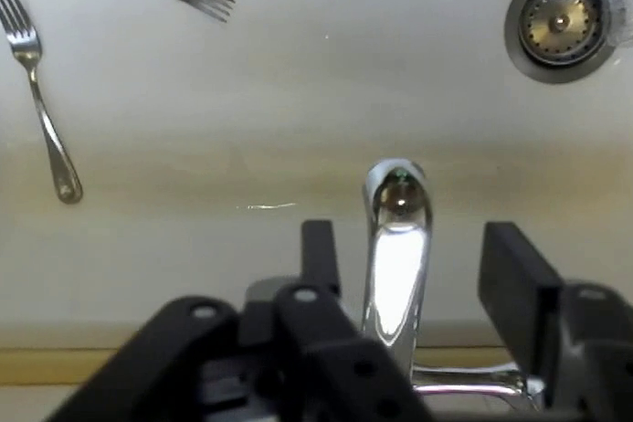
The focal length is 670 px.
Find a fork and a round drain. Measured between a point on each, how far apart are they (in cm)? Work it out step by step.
Fork: at (24, 39), depth ~ 61.2 cm
Round drain: at (559, 19), depth ~ 61.9 cm
Offset in the image plane ~ 49.2 cm
Depth offset = 61.9 - 61.2 = 0.7 cm
Distance = sqrt(offset in the image plane**2 + depth offset**2) = sqrt(49.2**2 + 0.7**2) = 49.2 cm
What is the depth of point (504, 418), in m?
0.10
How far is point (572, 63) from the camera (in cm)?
63.3
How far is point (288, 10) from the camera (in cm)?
61.1
